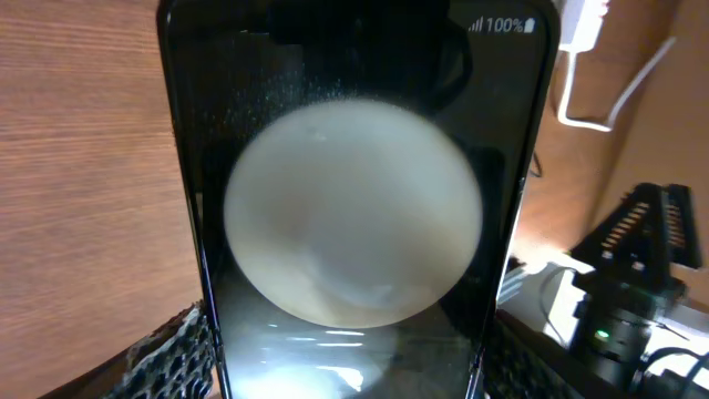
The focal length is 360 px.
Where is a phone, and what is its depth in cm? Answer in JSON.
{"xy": [355, 200], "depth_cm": 8.0}
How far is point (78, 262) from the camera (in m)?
0.209
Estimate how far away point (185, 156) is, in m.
0.076
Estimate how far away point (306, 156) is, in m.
0.077
